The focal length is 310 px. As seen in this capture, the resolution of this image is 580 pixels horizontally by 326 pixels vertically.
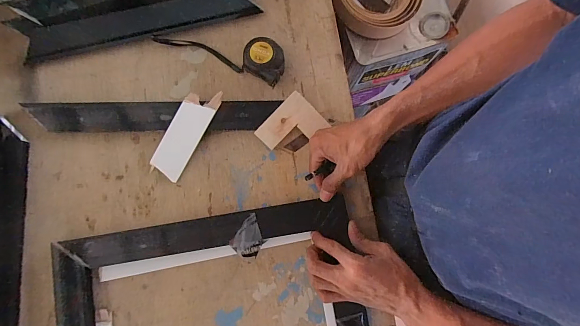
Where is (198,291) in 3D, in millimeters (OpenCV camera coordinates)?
(-135, 188, 461)

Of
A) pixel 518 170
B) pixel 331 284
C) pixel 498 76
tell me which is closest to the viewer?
pixel 518 170

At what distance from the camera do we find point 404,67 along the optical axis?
739 millimetres

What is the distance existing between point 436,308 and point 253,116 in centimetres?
35.2

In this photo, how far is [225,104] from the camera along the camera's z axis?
1.579ft

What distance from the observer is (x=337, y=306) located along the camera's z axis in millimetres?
440

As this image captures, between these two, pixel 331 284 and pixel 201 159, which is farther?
pixel 201 159

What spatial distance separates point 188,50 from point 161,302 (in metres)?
0.394

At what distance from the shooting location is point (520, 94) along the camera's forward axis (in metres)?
0.279

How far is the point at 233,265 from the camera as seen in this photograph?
46.7cm

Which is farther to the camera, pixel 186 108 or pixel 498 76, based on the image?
pixel 186 108

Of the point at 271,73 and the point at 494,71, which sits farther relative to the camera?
the point at 271,73

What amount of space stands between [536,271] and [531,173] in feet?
0.276

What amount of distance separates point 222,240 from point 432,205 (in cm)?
28.4

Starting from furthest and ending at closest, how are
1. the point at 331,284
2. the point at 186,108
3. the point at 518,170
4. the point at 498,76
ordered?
1. the point at 186,108
2. the point at 331,284
3. the point at 498,76
4. the point at 518,170

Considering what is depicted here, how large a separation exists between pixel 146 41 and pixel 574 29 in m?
0.530

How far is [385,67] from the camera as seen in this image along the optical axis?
2.334 ft

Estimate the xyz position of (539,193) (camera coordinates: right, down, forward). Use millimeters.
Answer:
(181, 22, 228)

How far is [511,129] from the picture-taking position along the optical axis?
10.52 inches

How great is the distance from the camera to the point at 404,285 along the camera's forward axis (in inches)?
15.07

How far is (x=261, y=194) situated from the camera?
482 mm

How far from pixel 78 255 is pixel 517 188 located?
0.525m

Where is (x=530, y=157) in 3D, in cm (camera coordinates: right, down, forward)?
(18.3, -0.4, 23.8)
